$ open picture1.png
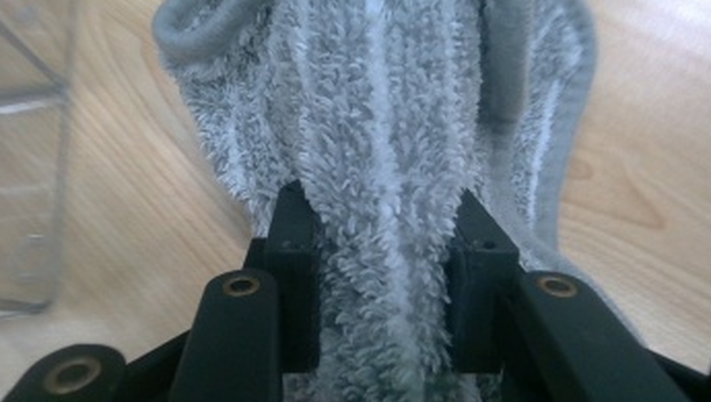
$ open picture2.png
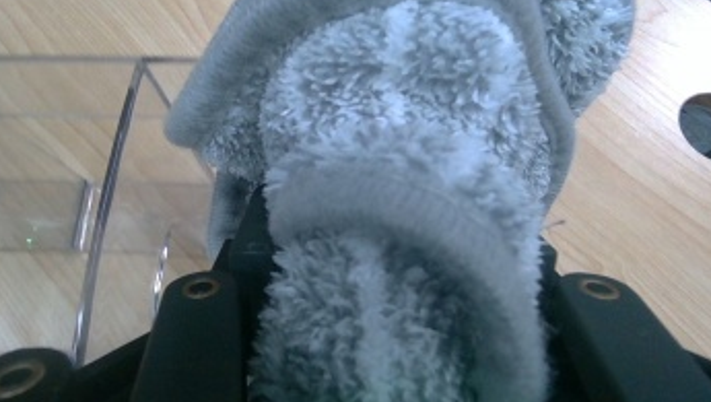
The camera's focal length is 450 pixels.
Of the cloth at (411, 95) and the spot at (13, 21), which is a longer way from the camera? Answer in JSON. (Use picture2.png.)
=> {"answer": "spot at (13, 21)"}
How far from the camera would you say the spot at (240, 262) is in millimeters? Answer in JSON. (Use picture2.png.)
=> {"answer_mm": 77}
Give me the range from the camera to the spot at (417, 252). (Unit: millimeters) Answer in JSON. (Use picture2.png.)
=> {"answer_mm": 64}
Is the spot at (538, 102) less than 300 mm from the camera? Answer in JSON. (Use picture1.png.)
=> {"answer": true}
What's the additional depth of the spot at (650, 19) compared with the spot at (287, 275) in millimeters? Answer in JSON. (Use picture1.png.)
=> {"answer_mm": 95}
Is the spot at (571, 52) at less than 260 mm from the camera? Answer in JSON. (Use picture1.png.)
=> {"answer": true}
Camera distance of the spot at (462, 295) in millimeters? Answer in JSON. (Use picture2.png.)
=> {"answer_mm": 64}
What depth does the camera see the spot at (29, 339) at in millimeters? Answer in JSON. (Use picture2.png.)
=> {"answer_mm": 232}
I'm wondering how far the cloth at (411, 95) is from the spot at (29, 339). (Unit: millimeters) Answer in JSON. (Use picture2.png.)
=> {"answer_mm": 262}
